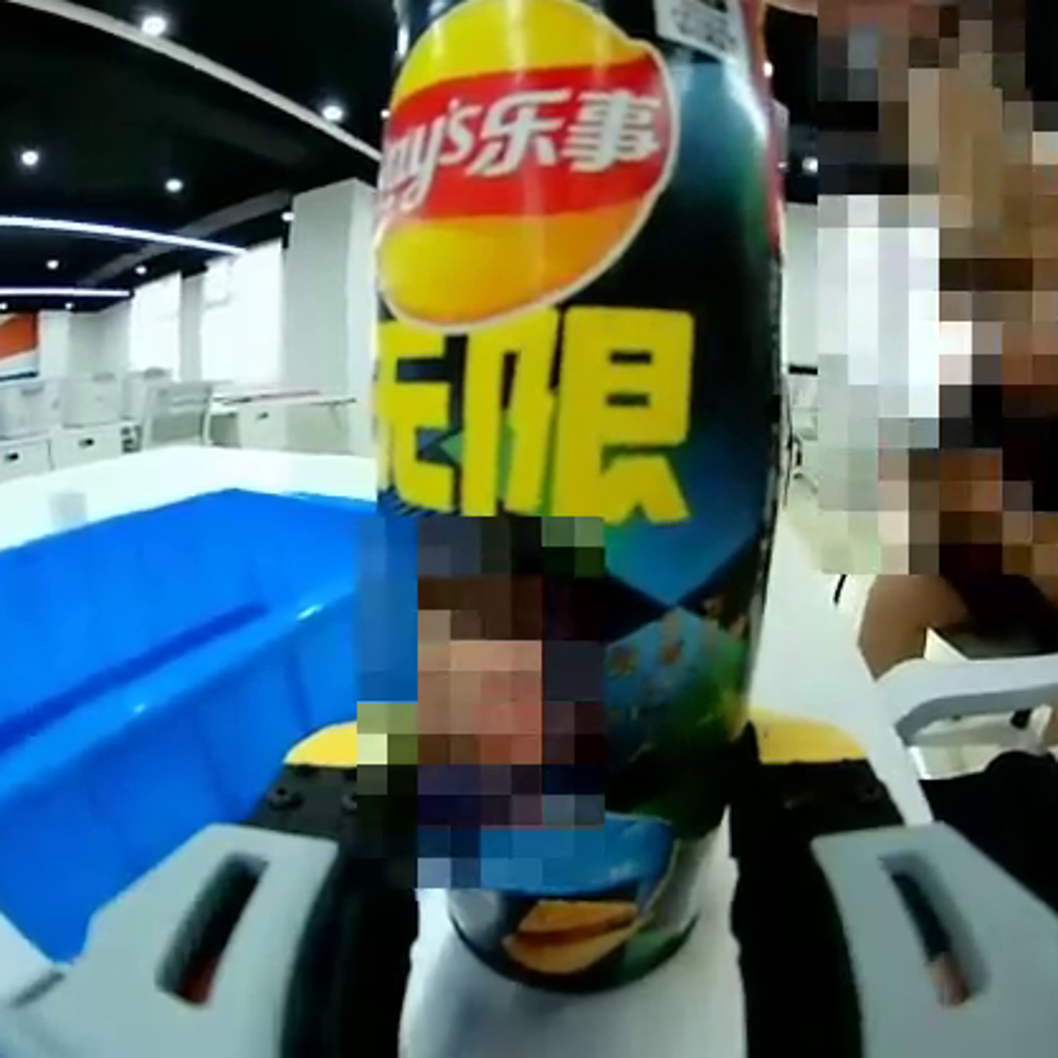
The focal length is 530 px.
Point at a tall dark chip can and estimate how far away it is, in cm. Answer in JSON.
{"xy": [573, 431], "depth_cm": 5.9}
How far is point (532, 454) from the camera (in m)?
0.060
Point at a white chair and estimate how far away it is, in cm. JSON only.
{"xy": [990, 697], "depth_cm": 28.5}
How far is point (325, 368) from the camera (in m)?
4.023
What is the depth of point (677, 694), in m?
0.066
